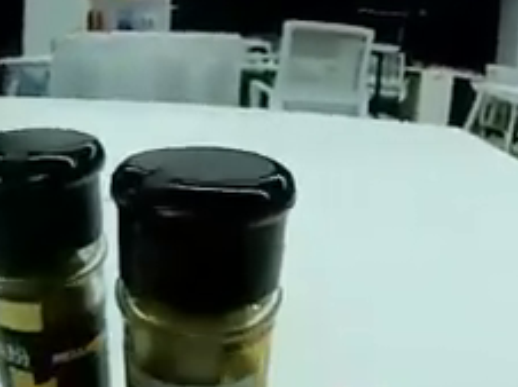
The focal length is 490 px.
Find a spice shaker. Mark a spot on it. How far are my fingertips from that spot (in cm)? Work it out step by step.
Where the fingertips would meet: at (235, 372), depth ~ 12.8 cm
Spice shaker: at (202, 211), depth ~ 9.4 cm
Forward = object depth - fingertip depth = 9.4 - 12.8 = -3.4 cm
Right of the fingertips ~ -1.0 cm
Down from the fingertips ~ -4.8 cm
Distance = sqrt(forward**2 + right**2 + down**2) = sqrt((-3.4)**2 + (-1.0)**2 + (-4.8)**2) = 6.0 cm
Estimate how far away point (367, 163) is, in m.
0.564
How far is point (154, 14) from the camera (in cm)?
384.9
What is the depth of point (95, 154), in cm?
12.5
